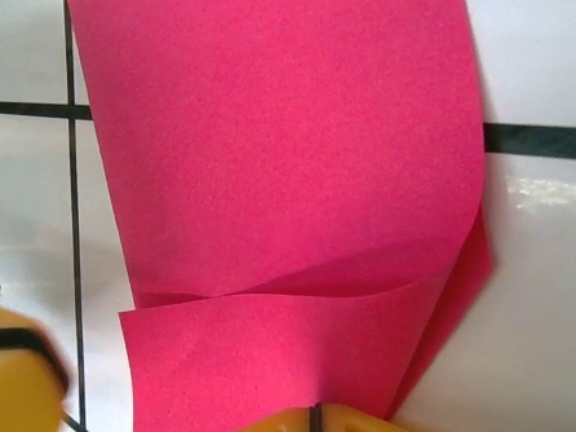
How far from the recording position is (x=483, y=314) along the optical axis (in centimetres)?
7.2

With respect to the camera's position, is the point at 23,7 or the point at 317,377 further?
the point at 23,7

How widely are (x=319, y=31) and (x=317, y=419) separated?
63 mm

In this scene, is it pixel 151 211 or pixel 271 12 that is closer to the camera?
pixel 271 12

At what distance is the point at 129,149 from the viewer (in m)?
0.126

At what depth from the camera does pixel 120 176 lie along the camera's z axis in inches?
5.11

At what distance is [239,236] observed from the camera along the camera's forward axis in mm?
103

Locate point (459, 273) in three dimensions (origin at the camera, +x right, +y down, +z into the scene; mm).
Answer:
(25, 8, 74)

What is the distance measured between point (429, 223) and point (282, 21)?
4.3 cm

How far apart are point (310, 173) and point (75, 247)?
0.304ft

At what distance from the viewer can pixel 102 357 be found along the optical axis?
14.8cm

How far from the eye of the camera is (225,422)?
0.360 ft

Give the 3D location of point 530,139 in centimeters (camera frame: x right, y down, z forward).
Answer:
(3.2, -1.0, 6.6)

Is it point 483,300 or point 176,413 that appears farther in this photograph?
point 176,413

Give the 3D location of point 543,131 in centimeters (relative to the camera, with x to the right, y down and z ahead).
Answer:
(3.3, -1.1, 6.5)

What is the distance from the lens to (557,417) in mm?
66

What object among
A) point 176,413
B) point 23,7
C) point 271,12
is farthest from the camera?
point 23,7

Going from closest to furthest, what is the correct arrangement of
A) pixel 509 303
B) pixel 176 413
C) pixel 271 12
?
pixel 509 303, pixel 271 12, pixel 176 413

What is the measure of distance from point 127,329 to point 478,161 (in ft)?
0.319

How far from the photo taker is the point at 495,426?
72mm

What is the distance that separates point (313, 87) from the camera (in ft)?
0.285

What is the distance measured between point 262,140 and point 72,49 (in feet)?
0.250
